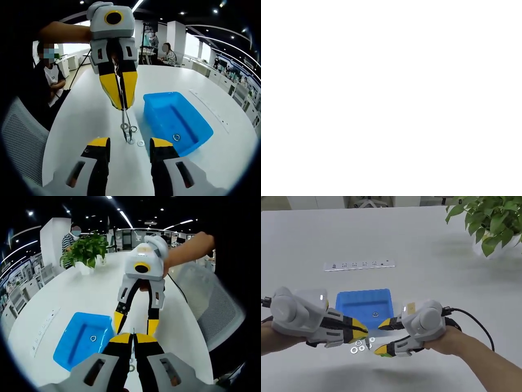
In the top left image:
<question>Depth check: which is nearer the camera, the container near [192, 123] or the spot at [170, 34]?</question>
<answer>container near [192, 123]</answer>
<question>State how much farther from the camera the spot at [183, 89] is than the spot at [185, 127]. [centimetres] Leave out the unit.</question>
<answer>18.2</answer>
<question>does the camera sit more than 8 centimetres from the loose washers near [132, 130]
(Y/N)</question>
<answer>Y.</answer>
